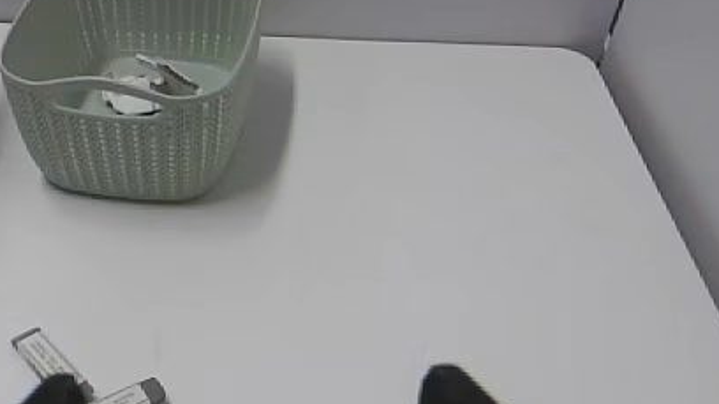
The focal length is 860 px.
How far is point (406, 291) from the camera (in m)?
0.511
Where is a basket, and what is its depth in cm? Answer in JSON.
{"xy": [110, 2], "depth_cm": 66.0}
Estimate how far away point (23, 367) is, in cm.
46.0
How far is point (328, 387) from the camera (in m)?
0.457
